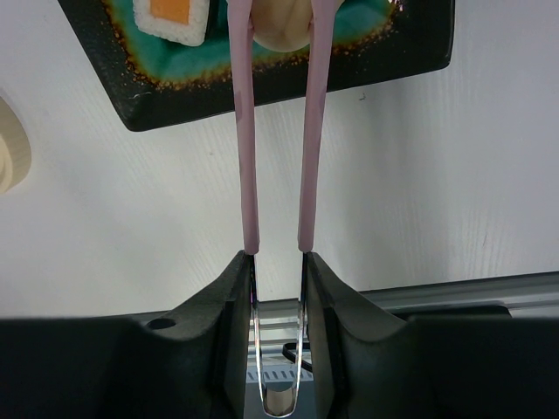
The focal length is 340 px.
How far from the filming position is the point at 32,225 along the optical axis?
1.085ft

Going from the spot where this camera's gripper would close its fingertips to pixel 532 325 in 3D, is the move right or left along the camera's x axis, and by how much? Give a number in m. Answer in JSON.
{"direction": "right", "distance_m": 0.026}

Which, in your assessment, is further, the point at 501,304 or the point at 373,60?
the point at 501,304

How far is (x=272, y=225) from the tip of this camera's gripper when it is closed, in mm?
150

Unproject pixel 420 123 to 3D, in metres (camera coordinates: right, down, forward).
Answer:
(0.094, -0.061, 0.232)

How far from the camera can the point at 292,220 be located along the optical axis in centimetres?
29.3

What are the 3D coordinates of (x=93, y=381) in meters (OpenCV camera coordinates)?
(-0.017, 0.015, 0.030)

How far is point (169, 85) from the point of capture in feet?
0.713

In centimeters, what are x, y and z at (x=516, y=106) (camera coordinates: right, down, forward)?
(15.1, -6.9, 21.9)

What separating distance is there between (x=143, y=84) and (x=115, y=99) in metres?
0.021

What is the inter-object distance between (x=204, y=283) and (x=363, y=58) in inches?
10.23

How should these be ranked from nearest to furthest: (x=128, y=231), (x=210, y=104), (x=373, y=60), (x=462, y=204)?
(x=373, y=60)
(x=210, y=104)
(x=462, y=204)
(x=128, y=231)

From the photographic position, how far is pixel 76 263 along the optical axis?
0.357m

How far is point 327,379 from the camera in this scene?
0.239 ft

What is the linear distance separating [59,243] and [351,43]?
0.328m

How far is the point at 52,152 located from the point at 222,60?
173 millimetres

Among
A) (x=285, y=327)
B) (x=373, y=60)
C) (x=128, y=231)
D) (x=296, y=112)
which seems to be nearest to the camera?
(x=373, y=60)

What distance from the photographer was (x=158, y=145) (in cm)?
26.4

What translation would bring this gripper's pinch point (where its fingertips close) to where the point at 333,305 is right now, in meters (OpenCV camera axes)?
(0.014, 0.004, -0.063)

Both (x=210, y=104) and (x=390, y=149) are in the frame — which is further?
(x=390, y=149)

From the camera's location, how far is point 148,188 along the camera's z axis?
0.951ft

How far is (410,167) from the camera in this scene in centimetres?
25.2

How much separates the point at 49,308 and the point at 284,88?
40.1 cm

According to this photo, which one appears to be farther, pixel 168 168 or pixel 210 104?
pixel 168 168

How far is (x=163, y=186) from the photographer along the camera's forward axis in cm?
28.6

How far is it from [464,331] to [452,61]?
221mm

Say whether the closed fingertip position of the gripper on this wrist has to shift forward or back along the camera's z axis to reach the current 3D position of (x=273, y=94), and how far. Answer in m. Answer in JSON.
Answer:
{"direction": "forward", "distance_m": 0.056}
